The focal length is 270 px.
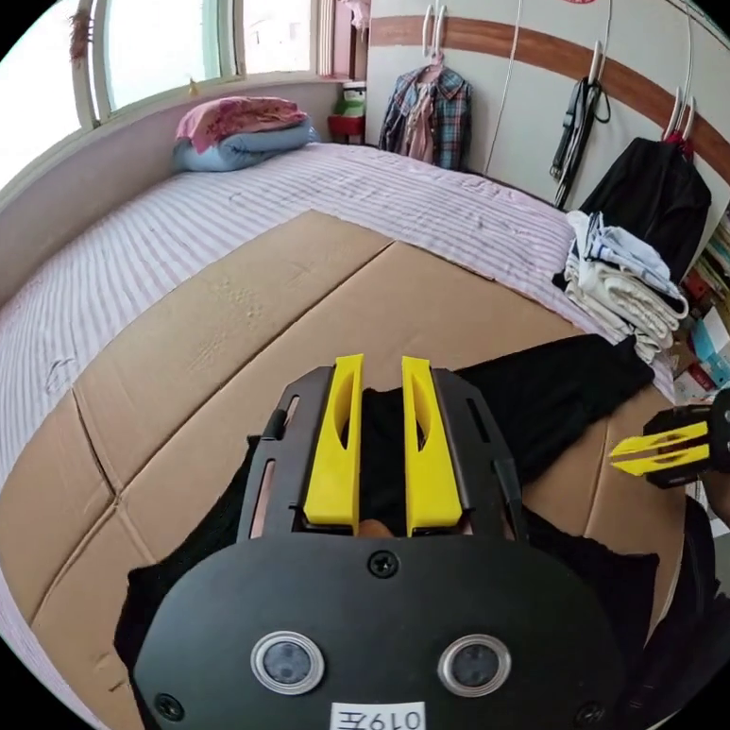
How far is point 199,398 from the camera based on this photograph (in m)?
0.395

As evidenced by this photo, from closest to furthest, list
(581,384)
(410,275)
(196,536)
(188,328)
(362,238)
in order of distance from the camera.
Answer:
(196,536)
(581,384)
(188,328)
(410,275)
(362,238)

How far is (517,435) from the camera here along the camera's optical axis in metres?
0.357

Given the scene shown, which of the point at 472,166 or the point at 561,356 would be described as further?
the point at 472,166

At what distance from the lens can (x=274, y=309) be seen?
1.653 ft

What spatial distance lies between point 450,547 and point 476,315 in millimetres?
513

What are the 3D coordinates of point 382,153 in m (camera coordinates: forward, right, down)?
(1.232, 0.092, -1.202)

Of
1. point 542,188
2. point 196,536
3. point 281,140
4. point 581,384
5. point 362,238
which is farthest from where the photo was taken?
point 542,188

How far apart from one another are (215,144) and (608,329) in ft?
5.989

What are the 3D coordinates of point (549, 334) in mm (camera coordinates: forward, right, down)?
(474, 384, -62)

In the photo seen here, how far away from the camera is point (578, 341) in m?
0.459

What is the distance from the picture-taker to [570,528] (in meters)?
0.276

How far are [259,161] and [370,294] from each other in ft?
4.389

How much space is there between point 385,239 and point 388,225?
142 mm

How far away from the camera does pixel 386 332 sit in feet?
1.562

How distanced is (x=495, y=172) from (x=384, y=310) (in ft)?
6.734

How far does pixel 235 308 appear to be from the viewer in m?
0.501

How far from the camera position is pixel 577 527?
0.901 feet

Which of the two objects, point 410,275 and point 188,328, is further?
point 410,275

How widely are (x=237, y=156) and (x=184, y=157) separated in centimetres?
47.0

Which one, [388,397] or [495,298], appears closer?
[388,397]

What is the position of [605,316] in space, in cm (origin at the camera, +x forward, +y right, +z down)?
(52.4, 63.9, -12.6)

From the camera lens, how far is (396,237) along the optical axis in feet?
2.172
